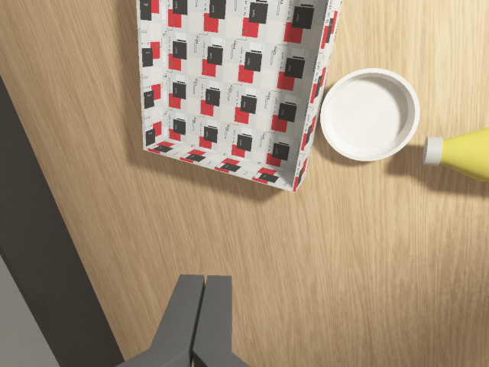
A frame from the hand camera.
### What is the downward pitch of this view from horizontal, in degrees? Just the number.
57

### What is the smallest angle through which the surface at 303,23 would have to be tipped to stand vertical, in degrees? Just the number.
90

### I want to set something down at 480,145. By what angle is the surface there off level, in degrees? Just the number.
43

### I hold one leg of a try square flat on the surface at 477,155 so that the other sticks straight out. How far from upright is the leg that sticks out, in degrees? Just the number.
26

